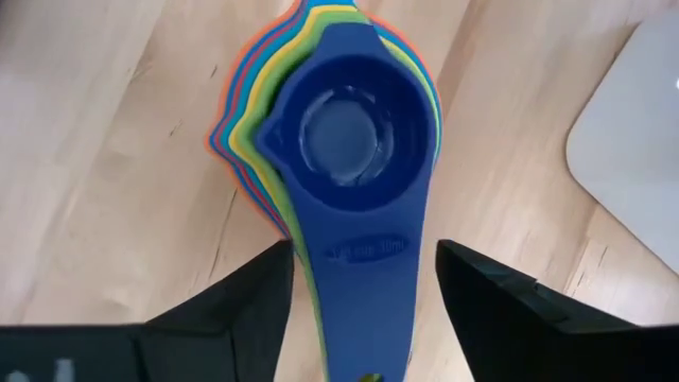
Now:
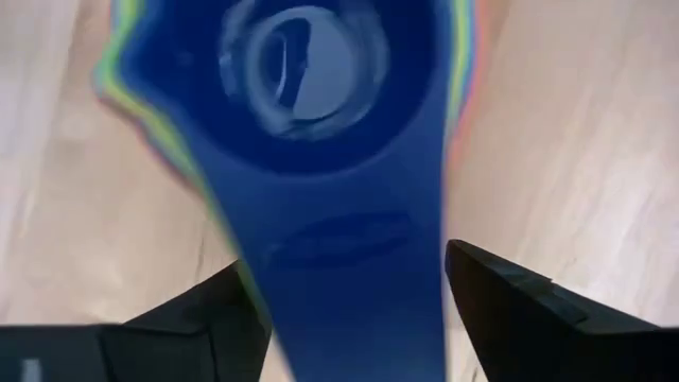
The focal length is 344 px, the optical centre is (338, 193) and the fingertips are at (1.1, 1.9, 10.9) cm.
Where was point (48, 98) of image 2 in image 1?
[104, 119]
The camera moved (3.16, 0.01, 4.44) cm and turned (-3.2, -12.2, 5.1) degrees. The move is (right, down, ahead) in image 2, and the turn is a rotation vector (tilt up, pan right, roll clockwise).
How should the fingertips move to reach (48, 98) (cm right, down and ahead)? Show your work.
In image 1: (104, 119)
Lens distortion: small
Without the rotation = (104, 119) rotated by (3.2, 12.2, -5.1) degrees = (191, 124)
Shift in x = 191 - 48 = 143 px
Pixels from centre = 191 - 338 = -147 px
Depth = (focal length · move right - pixels from centre · move ahead) / shift = (344 · 3.16 - (-147) · 4.44) / 143 = (1087.04 - (-652.68)) / 143 = 1739.72 / 143 = 12.2 cm
Right of the camera = (x - centre x) · depth / focal length = (48 - 338) · 12.2 / 344 = -10.3 cm
Down from the camera = (y - centre y) · depth / focal length = (98 - 193) · 12.2 / 344 = -3.4 cm
Offset = (right, down, depth) - fingertips = (-10.3, -3.4, 12.2) - (1.1, 1.9, 10.9) = (-11.4, -5.3, 1.3) cm
Between the fingers? no
